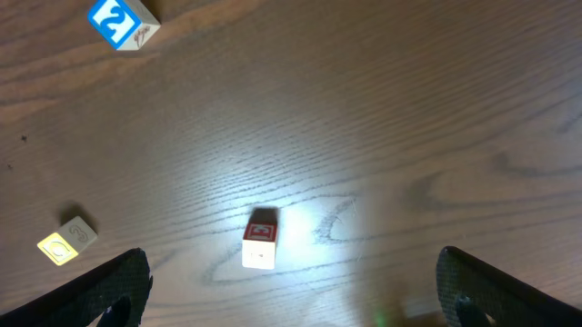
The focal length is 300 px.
Operator: If you crop this photo a little at a time from the top edge, which of the cube located at (74, 237) or the block located at (122, 18) gets cut off first?
Robot: The block
Operator: Which side of the cube located at (74, 237) is its far side from the gripper, left or right, as the camera sees it?
Robot: Left
Operator: Which side of the cube located at (74, 237) do I nudge, left or right, so it ends up farther from the middle of the image?
Robot: Right
